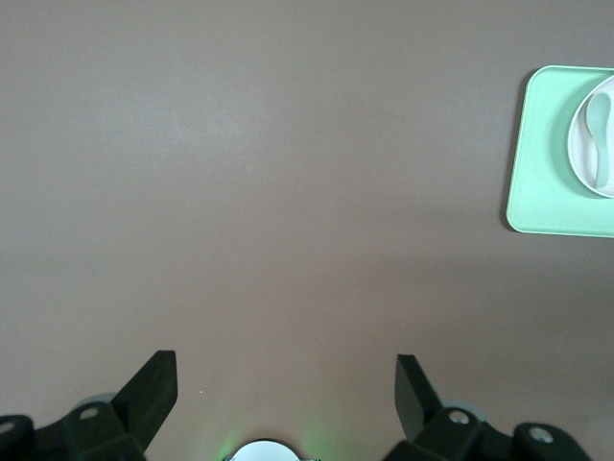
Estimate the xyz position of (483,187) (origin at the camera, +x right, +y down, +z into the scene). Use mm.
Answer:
(289, -78, 619)

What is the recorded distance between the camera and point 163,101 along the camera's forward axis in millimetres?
605

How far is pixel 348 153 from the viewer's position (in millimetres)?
614

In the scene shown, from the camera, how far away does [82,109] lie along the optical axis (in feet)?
2.005

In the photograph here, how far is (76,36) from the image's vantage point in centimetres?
58.9

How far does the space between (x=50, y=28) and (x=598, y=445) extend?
1.210 metres

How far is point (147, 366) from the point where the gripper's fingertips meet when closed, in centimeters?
5.9

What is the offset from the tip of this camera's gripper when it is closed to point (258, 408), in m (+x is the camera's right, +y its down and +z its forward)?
(-0.089, 0.274, 0.552)

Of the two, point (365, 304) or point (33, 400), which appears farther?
point (33, 400)

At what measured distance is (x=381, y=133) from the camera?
0.606 meters

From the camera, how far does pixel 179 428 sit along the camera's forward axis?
73.1cm

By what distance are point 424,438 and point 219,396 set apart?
697 mm

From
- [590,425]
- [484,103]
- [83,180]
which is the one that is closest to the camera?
[484,103]

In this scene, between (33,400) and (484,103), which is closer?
(484,103)

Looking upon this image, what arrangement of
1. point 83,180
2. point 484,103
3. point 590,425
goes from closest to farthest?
point 484,103
point 83,180
point 590,425

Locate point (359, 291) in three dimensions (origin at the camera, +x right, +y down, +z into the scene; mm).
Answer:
(87, 101, 661)

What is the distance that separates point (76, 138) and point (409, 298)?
2.080 ft

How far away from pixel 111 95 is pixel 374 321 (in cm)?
59.0

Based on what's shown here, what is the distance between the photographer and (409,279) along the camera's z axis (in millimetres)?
654

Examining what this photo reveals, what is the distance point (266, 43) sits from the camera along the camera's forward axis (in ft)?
1.912

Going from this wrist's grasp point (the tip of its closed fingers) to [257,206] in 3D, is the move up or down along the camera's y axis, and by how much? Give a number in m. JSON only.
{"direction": "up", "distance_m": 0.111}

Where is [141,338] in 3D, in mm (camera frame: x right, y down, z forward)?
(-316, 195, 693)

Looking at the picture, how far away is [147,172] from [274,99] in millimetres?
249

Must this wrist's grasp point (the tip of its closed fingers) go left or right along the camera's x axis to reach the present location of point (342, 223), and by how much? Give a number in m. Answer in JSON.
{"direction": "right", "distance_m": 0.067}

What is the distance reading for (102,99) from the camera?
0.607 m

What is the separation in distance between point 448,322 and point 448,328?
0.013m
